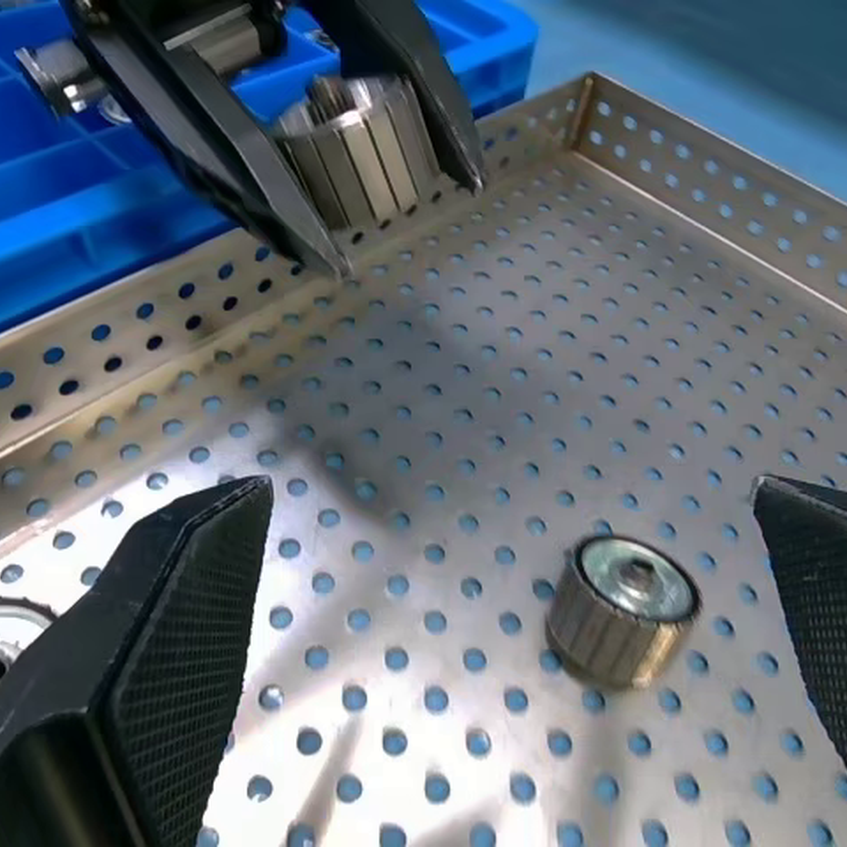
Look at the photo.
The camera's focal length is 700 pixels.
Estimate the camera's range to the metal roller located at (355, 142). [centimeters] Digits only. 14
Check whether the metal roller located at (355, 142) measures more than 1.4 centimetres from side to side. Yes
